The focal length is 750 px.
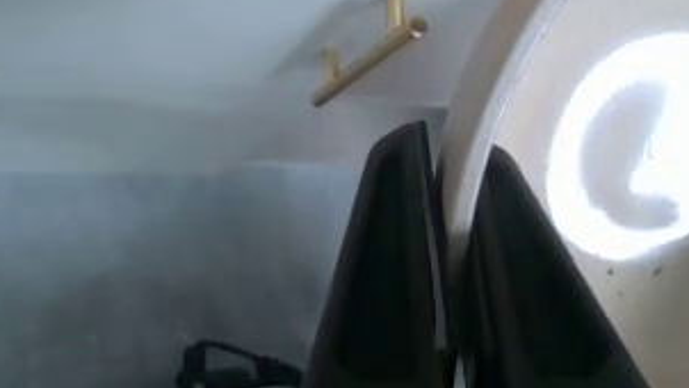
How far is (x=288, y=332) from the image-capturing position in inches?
41.68

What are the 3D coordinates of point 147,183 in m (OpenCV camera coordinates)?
(-0.261, -0.014, 1.005)

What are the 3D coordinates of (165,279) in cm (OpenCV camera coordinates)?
(-23.6, 11.3, 99.8)

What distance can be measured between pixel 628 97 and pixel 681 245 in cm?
4.3

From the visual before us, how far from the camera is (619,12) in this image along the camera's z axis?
5.62 inches

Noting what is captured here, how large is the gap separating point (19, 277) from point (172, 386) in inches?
9.28

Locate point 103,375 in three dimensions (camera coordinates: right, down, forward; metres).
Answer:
(-0.303, 0.229, 0.955)

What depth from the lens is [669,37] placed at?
0.153 m

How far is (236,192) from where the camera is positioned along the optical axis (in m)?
1.050

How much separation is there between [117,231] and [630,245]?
88.6 centimetres

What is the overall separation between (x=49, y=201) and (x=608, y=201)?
2.936 feet

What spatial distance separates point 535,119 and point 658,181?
4.1cm

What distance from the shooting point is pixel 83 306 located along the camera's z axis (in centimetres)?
95.4

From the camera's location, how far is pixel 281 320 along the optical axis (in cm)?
105.6

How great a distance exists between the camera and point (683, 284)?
17.5cm

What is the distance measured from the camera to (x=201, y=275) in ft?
3.342

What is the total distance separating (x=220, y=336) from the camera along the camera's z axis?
1020mm
